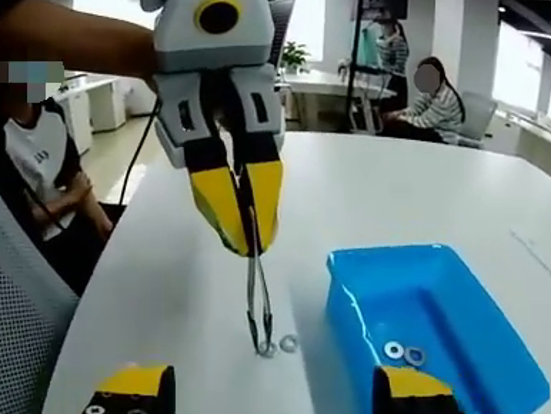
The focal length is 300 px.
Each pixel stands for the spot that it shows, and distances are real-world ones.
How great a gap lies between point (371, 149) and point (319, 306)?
49.4 cm

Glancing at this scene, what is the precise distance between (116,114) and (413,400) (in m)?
4.345

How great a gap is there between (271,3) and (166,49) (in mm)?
770

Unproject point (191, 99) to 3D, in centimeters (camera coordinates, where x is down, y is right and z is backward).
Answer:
(-6.8, -5.2, -17.5)

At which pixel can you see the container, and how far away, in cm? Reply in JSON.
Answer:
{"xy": [490, 379], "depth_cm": 15.6}

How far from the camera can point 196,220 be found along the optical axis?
0.360 meters

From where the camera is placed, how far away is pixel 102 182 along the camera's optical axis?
2204mm

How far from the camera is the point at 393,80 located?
2.138 m

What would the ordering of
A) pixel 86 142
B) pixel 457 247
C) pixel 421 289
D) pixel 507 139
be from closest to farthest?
1. pixel 421 289
2. pixel 457 247
3. pixel 507 139
4. pixel 86 142

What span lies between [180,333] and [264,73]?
7.99 inches

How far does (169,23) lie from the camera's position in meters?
0.148

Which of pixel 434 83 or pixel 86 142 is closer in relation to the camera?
pixel 434 83

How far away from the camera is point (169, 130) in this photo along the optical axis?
6.44 inches

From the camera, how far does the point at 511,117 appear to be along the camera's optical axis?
238.9 centimetres

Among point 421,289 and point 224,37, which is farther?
point 421,289

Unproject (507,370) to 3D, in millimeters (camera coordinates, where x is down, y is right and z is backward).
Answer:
(111, 166, -143)

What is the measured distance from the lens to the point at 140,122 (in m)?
3.981

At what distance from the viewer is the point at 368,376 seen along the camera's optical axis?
0.498 ft
